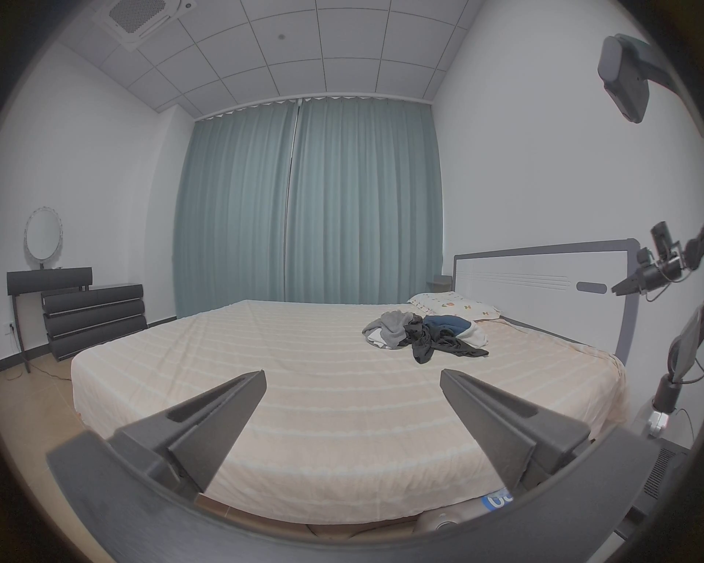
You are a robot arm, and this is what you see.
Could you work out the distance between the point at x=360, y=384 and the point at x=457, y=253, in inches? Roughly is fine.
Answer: 63 inches.
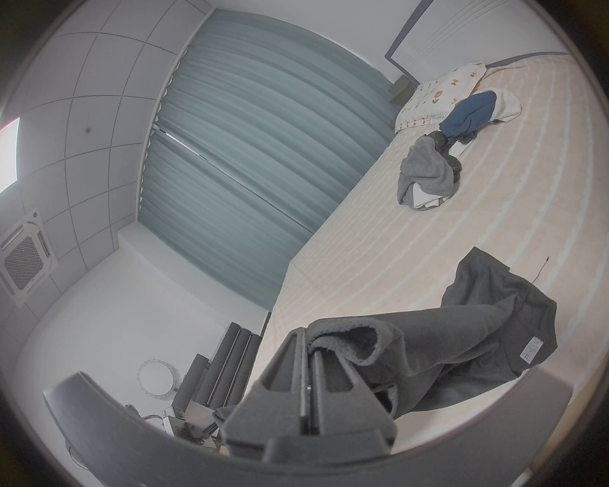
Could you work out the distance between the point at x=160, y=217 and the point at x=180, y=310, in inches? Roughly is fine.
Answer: 57 inches.
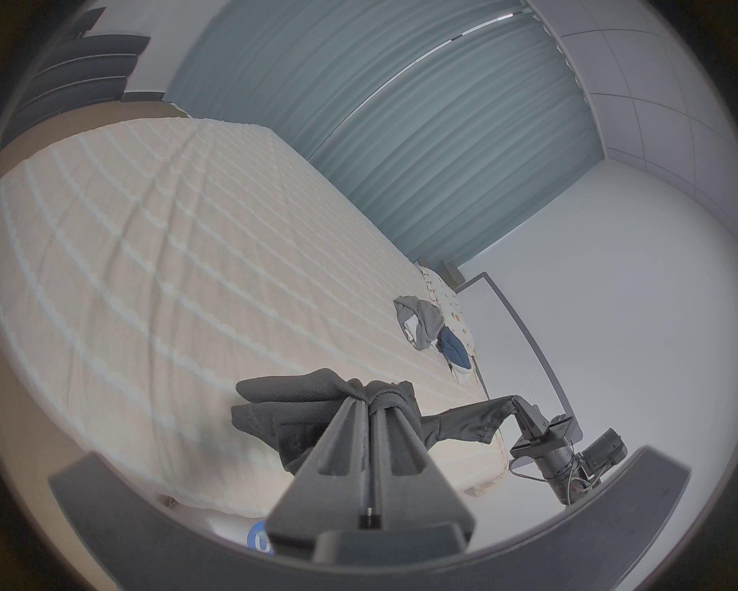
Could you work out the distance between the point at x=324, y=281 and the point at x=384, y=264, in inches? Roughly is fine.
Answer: 21 inches.
